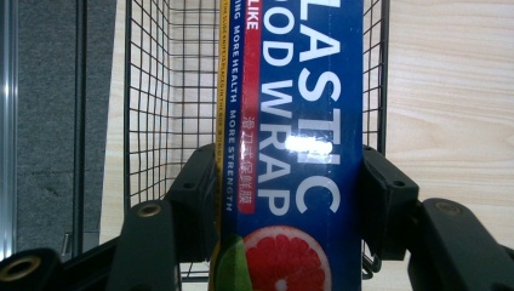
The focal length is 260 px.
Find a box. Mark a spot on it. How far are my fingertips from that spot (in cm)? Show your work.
Where the fingertips would meet: at (279, 163), depth ≈ 11.4 cm
Box: at (290, 121), depth ≈ 8.1 cm
Ahead = object depth - fingertip depth = 8.1 - 11.4 = -3.3 cm
Right of the fingertips ≈ 0.1 cm
Down from the fingertips ≈ -1.5 cm
Distance = √(ahead² + right² + down²) = √((-3.3)² + 0.1² + (-1.5)²) = 3.6 cm
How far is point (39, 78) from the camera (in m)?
0.822
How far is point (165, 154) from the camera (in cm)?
22.3
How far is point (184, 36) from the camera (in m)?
0.222
